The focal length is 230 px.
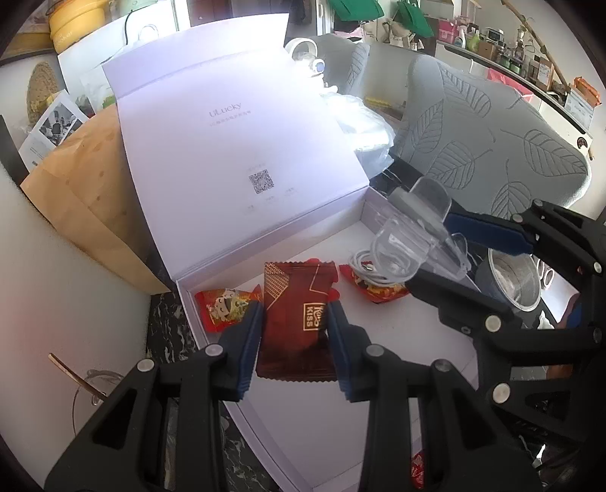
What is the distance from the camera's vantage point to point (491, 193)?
0.325m

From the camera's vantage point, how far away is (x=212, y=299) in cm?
19.2

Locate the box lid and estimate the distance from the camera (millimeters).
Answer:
(235, 151), 204 millimeters

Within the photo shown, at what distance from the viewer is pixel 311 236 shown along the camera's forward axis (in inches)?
9.83

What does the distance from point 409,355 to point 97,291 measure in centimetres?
30.9

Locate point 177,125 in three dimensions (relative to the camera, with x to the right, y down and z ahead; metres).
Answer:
(-0.118, -0.117, 0.189)

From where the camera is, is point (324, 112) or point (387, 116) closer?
point (324, 112)

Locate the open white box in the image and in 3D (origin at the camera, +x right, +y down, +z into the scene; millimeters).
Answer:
(416, 331), at (122, 88, 198)

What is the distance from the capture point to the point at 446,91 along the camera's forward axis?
1.064 feet

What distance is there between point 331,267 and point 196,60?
27.4cm

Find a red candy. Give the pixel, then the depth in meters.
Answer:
(224,307), 0.193 meters

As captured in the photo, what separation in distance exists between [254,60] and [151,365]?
31.0cm

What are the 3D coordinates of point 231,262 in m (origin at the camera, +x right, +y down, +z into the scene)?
(-0.059, 0.018, 0.208)

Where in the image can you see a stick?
(91, 390)

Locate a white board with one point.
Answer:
(49, 322)

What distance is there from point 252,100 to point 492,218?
0.240 m

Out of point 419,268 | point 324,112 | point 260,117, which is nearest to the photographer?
point 419,268

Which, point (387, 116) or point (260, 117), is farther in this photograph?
point (387, 116)

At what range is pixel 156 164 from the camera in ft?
0.597

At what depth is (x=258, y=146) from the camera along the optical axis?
0.688 feet

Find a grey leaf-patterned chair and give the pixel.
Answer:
(492, 144)

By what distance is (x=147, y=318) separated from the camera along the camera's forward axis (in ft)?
0.712

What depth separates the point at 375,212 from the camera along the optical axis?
0.833 ft
